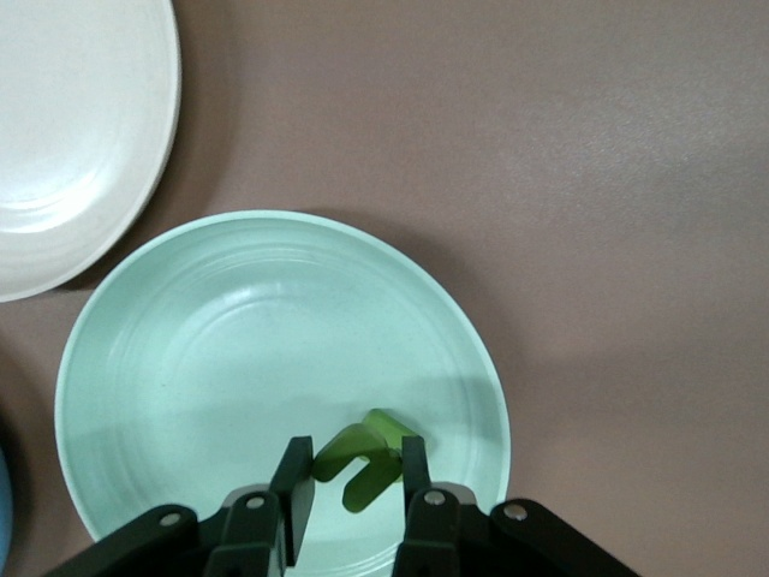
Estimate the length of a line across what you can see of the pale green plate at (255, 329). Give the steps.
Physical size ~ 18.5 cm
Edge pixels: (57, 383), (485, 351)
Size in the image = sqrt((485 - 57)**2 + (383 - 351)**2) = 429 px
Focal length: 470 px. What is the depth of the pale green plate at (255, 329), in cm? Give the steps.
Depth = focal length * physical size / size in the image = 470 * 18.5 / 429 = 20.3 cm
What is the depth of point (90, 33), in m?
0.20
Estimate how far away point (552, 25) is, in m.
0.19
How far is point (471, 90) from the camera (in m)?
0.19
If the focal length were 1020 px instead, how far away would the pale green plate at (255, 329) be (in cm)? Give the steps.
Depth = focal length * physical size / size in the image = 1020 * 18.5 / 429 = 44.0 cm
